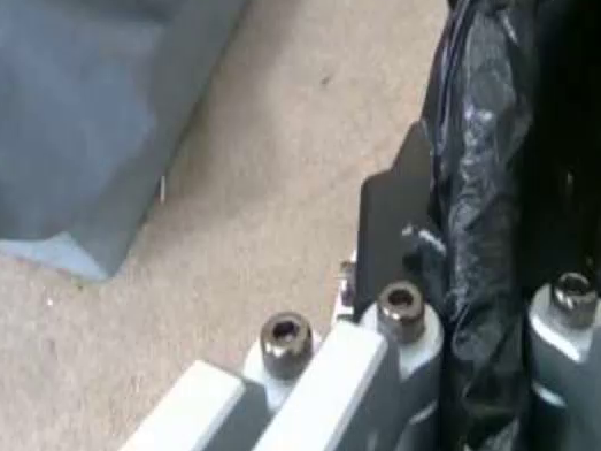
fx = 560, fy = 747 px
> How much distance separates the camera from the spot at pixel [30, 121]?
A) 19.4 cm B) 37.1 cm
B) 37.1 cm
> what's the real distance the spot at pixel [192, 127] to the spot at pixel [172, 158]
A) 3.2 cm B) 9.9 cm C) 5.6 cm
A) 3.2 cm
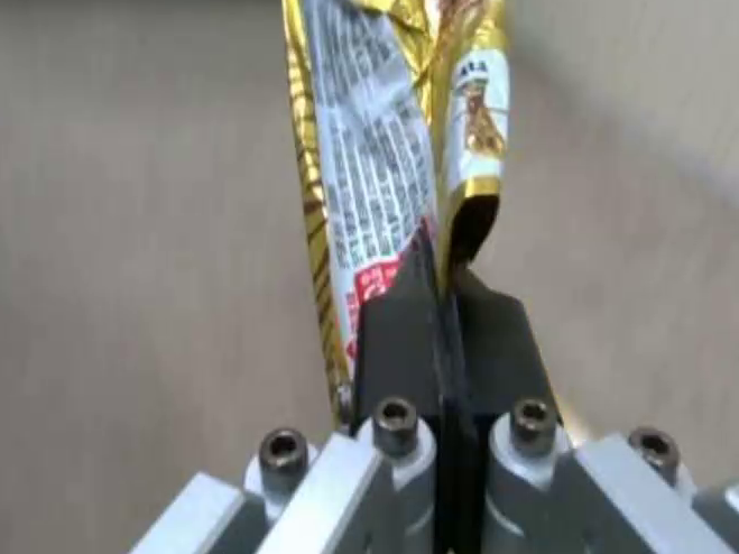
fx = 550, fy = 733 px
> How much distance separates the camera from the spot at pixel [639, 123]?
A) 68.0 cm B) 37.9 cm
A) 68.0 cm
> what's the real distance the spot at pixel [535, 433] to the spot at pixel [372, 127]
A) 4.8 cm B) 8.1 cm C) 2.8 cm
B) 8.1 cm
